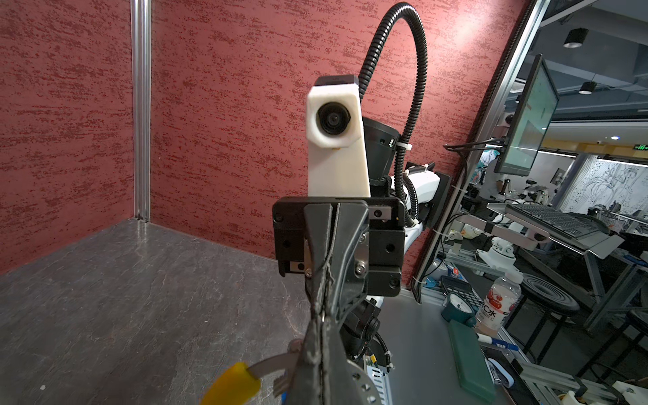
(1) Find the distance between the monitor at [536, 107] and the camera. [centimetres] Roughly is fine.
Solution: Maybe 54 centimetres.
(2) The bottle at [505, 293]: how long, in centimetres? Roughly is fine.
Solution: I'd guess 20 centimetres.
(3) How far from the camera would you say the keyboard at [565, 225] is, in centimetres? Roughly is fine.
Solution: Maybe 50 centimetres.
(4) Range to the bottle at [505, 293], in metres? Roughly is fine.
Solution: The bottle at [505, 293] sits about 0.66 metres away.
